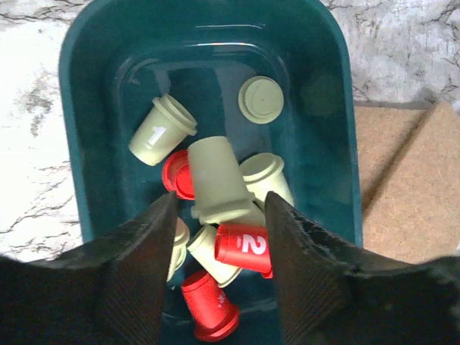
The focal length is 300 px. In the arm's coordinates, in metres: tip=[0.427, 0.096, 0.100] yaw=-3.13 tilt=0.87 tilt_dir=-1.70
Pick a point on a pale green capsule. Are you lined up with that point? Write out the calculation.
Pale green capsule: pixel (218, 180)
Where the gripper would land if it went straight down: (214, 201)
Gap right in the image ≈ 0.002 m
Gap up in the image ≈ 0.011 m
Image right, in the arm's axes = (cos(yaw), sin(yaw)) = (cos(-3.13), sin(-3.13)) = (-1.000, -0.012)
Image up, in the arm's axes = (-sin(yaw), cos(yaw)) = (0.012, -1.000)
Move = gap right × image right + gap up × image up = 0.002 × (-1.000, -0.012) + 0.011 × (0.012, -1.000) = (-0.002, -0.011) m
Target = tip + move = (0.427, 0.096) + (-0.002, -0.011) = (0.425, 0.085) m
Length of the move = √((-0.002)² + (-0.011)²) = 0.011 m
Lined up (within 0.02 m)? 0.011 < 0.02, so yes
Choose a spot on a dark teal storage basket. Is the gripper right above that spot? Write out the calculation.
Dark teal storage basket: pixel (96, 88)
Where the gripper would land if it went straight down: (214, 201)
Gap right in the image ≈ -0.068 m
Gap up in the image ≈ 0.067 m
Image right, in the arm's axes = (cos(yaw), sin(yaw)) = (cos(-3.13), sin(-3.13)) = (-1.000, -0.012)
Image up, in the arm's axes = (-sin(yaw), cos(yaw)) = (0.012, -1.000)
Move = gap right × image right + gap up × image up = -0.068 × (-1.000, -0.012) + 0.067 × (0.012, -1.000) = (0.069, -0.066) m
Target = tip + move = (0.427, 0.096) + (0.069, -0.066) = (0.496, 0.030) m
Length of the move = √(0.069² + (-0.066)²) = 0.095 m
Lined up (within 0.02 m)? 0.095 ≥ 0.02, so no
